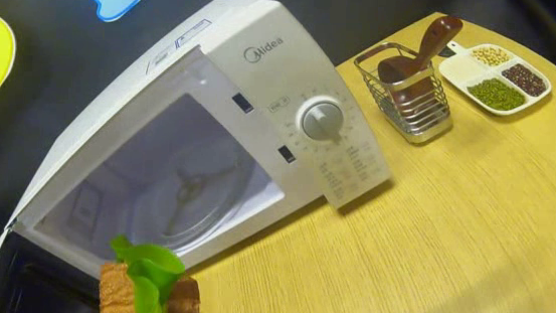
Is the surface at <245, 261> farther from the camera than the surface at <244, 107>, or is it the other way around?
the surface at <245, 261>

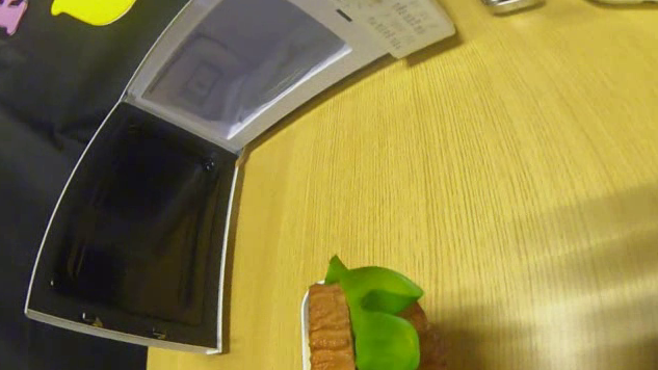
Is the table at <632, 216> farther from the camera than the surface at <331, 64>, or is it the other way around?
the surface at <331, 64>

